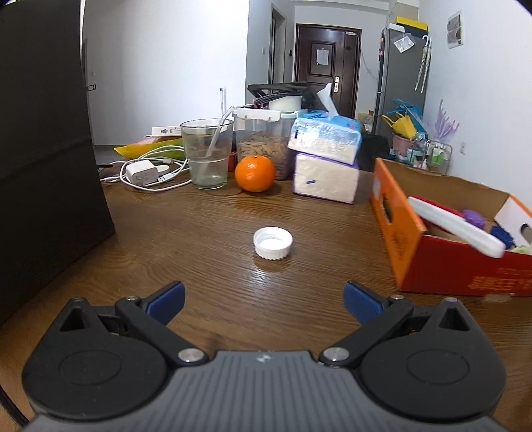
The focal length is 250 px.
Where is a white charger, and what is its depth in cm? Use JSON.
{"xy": [141, 172], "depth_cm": 38.5}
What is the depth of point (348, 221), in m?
0.33
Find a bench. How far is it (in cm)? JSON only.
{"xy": [205, 233], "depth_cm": 29.2}
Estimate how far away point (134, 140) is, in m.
3.04
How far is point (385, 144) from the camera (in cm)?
139.0
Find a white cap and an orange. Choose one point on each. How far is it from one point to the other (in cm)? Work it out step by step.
White cap: pixel (272, 243), depth ≈ 26.0 cm
Orange: pixel (255, 173), depth ≈ 36.4 cm
Offset in the image plane ≈ 9.7 cm
Depth offset = 36.4 - 26.0 = 10.4 cm
Total distance = √(offset in the image plane² + depth offset²) = √(9.7² + 10.4²) = 14.2 cm
